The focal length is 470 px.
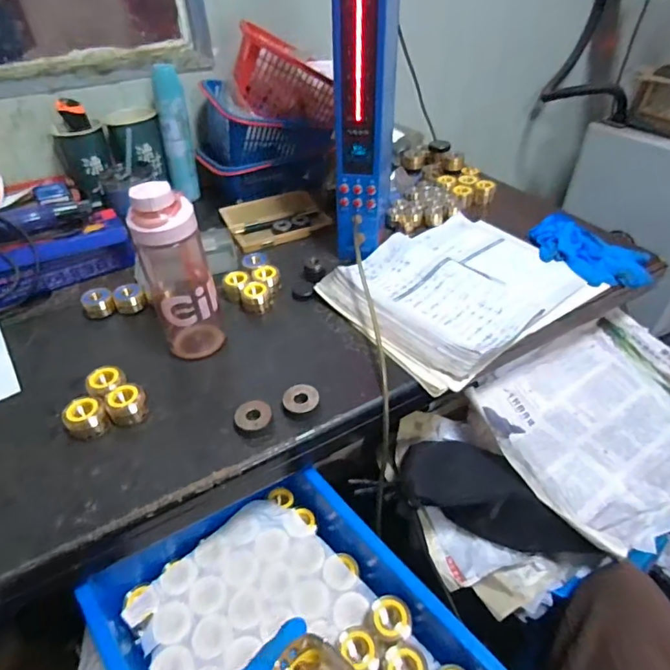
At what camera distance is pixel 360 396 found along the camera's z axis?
0.544 metres

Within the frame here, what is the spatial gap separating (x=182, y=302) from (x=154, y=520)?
0.233 metres

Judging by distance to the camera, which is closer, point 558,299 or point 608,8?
point 558,299

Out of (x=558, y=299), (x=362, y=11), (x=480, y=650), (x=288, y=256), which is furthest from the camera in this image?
(x=288, y=256)

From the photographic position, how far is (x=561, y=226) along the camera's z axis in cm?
76.4

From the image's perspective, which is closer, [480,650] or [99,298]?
[480,650]

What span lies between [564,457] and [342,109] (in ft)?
1.814

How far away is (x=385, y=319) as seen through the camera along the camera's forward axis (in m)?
0.628

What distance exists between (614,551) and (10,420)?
27.66 inches

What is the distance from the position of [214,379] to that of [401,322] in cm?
25.0

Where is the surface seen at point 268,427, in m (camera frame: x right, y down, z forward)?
(-0.073, 0.101, 0.514)

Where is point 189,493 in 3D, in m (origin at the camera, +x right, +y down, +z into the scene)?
(-0.142, 0.155, 0.460)

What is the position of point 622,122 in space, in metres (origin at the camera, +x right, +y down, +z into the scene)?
(0.721, -0.533, 1.181)

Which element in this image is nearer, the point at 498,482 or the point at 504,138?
the point at 498,482

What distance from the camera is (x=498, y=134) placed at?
1.292 m

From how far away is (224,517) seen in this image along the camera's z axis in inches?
22.56

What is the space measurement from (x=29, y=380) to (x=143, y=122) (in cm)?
50.4

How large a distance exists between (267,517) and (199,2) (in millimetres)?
832

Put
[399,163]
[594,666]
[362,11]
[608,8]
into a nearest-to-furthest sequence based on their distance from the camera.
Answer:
[594,666], [362,11], [399,163], [608,8]

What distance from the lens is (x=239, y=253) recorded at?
0.760 m

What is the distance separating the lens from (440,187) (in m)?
0.879

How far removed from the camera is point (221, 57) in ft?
2.840

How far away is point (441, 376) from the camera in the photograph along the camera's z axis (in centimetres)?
55.6
